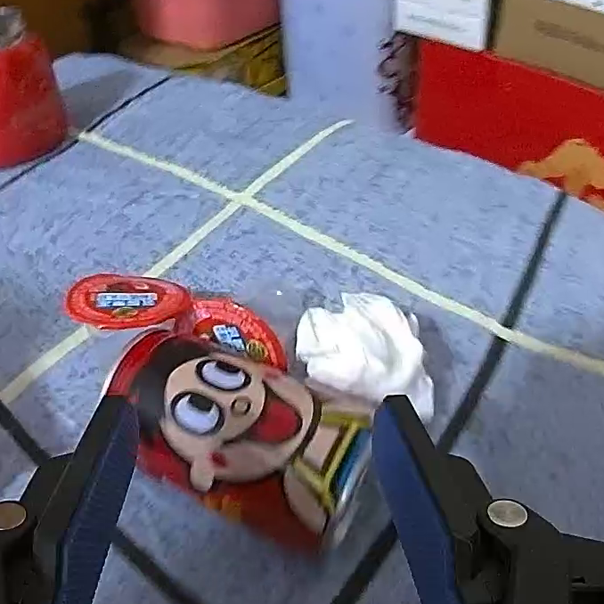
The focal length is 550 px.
The red cartoon can @ (x=237, y=432) is approximately 4.8 centimetres in width.
Ranking the red jar @ (x=10, y=110) and the red cartoon can @ (x=237, y=432) by depth, the farther comes out as the red jar.
Looking through the camera, the white tissue @ (x=366, y=348) is about 18.0 centimetres away.
